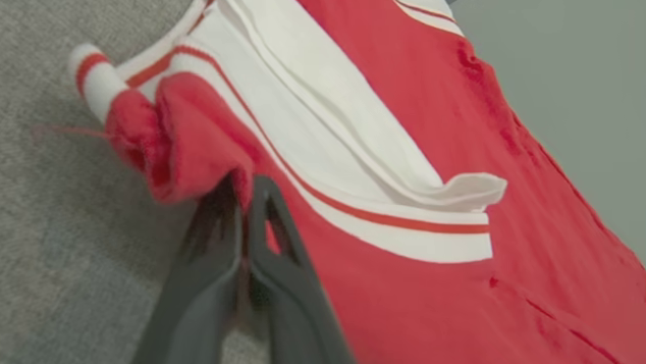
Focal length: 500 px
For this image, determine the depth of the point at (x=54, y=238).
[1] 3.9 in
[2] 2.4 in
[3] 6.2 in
1
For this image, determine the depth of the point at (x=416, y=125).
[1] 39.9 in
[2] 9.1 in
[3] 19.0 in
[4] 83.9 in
2
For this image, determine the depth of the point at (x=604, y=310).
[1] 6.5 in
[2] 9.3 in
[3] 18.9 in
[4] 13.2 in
4
